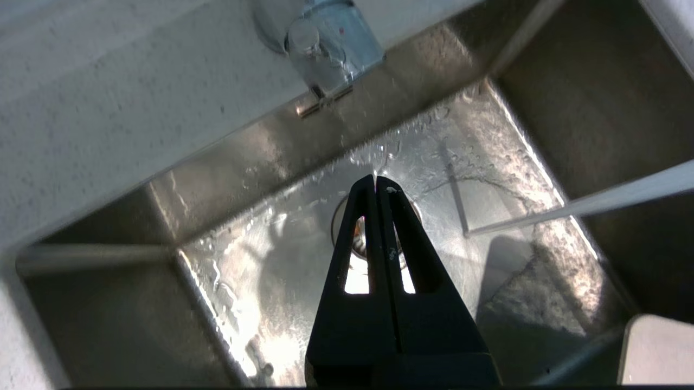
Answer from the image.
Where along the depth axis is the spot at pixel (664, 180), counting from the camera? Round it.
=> Around 15 centimeters.
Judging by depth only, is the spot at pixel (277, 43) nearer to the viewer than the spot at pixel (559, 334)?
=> Yes.
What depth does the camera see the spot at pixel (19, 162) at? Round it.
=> About 23 centimeters from the camera.
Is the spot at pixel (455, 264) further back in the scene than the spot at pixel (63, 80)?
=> Yes.
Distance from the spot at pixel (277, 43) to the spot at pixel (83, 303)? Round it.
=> The distance is about 25 centimeters.
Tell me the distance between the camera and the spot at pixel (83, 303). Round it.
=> Its depth is about 28 centimeters.
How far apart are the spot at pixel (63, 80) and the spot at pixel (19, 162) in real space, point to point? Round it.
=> Looks like 6 centimeters.
